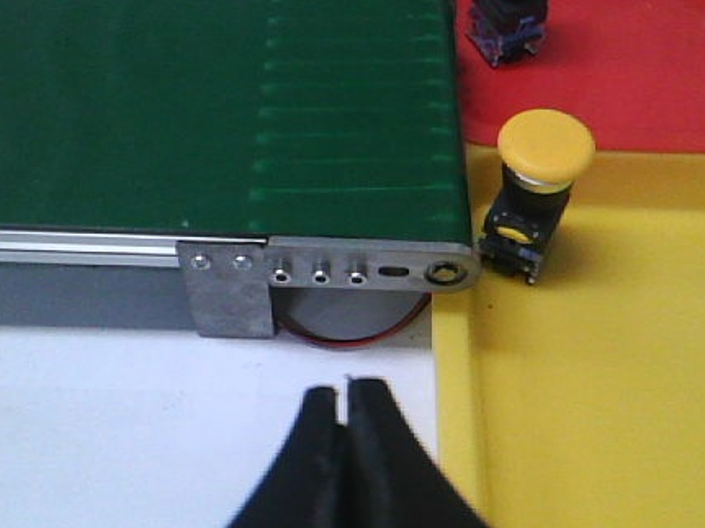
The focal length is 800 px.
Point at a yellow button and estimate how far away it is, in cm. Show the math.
Location: (545, 146)
Edges: (502, 131), (590, 161)
Size in the image = sqrt((590 - 502)^2 + (161 - 131)^2) = 93 px
True size ≈ 3.6 cm
Depth = focal length * true size / size in the image = 800 * 3.6 / 93 = 31.0 cm
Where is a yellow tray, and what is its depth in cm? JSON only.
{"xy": [655, 409], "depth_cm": 33.3}
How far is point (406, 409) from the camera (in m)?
0.333
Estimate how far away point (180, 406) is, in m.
0.333
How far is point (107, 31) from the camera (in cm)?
36.4
